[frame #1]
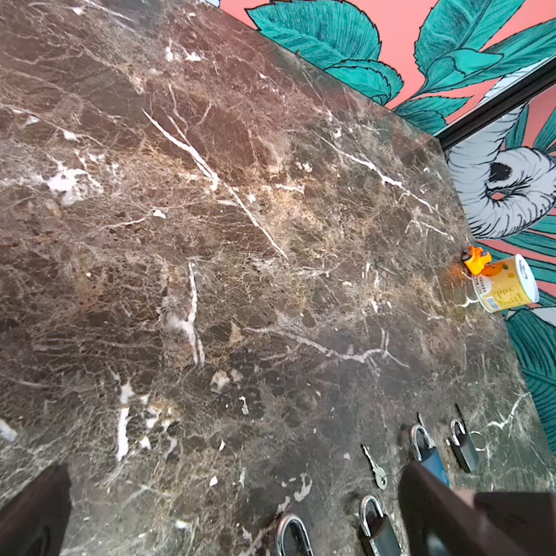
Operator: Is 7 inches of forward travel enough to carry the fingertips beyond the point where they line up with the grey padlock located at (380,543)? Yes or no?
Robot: yes
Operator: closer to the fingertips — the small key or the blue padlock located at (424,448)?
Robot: the small key
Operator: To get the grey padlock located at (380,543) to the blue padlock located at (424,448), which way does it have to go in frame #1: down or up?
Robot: up
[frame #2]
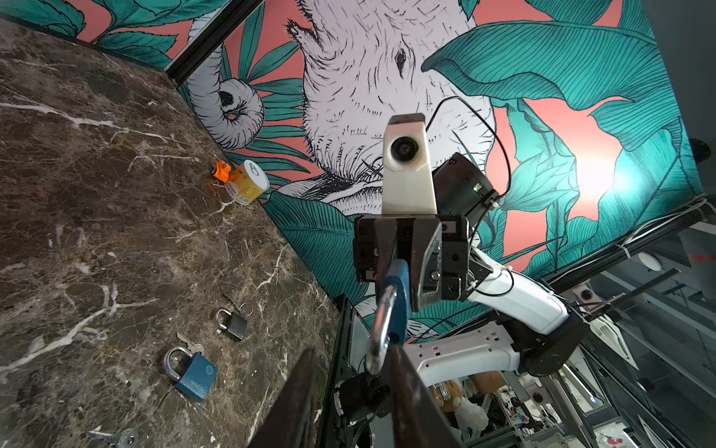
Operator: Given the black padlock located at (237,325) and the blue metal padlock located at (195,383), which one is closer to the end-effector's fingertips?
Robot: the blue metal padlock
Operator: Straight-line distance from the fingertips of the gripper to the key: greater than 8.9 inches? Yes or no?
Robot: yes
